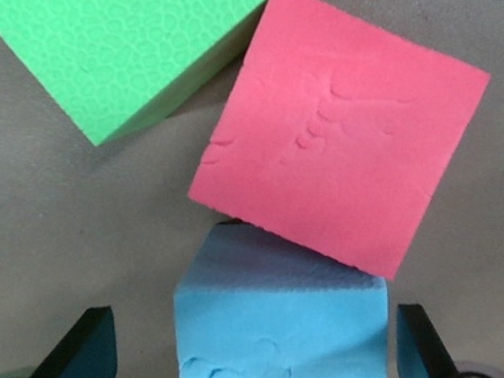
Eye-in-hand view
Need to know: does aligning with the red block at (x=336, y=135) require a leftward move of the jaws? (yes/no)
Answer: no
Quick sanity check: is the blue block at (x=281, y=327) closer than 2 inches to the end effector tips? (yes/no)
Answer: yes
